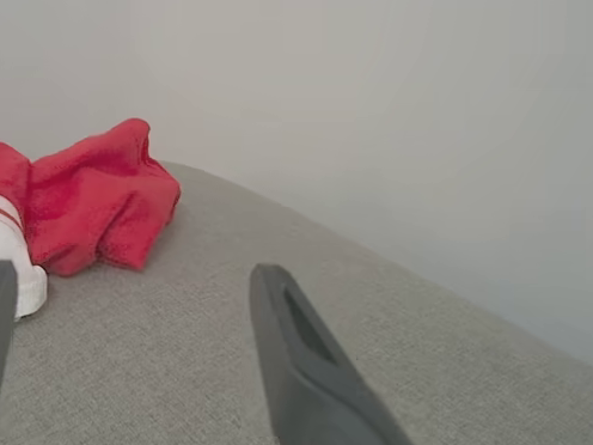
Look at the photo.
Operator: Could you estimate how far the point at <216, 428> is from the camera?
Robot: 27.5 cm.
Operator: Could you estimate how far the point at <501, 225> is from the camera?
Robot: 50.8 cm.
Operator: Could you estimate how far the point at <543, 297> is from the camera?
Robot: 50.4 cm.
